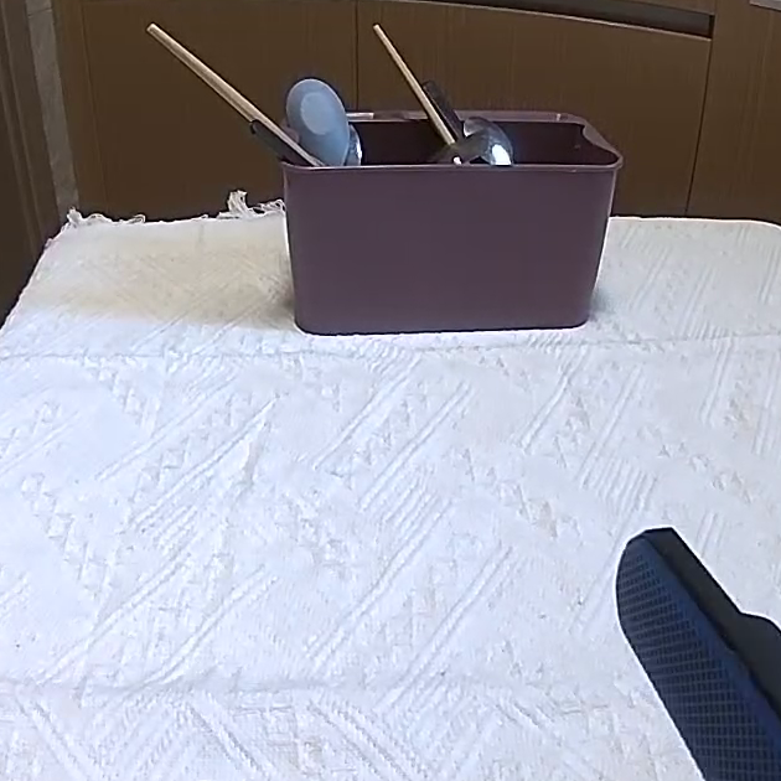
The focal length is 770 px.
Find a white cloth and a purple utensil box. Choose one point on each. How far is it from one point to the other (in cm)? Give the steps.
White cloth: pixel (296, 679), depth: about 25.3 cm
Purple utensil box: pixel (407, 243), depth: about 40.8 cm
Gap across the image: about 18.0 cm
Depth gap = 40.8 - 25.3 = 15.5 cm
Total distance = sqrt(gap across the image^2 + depth gap^2) = sqrt(18.0^2 + 15.5^2) = 23.8 cm
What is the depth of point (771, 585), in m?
0.266
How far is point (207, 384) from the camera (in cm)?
40.6
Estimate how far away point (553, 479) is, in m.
0.334
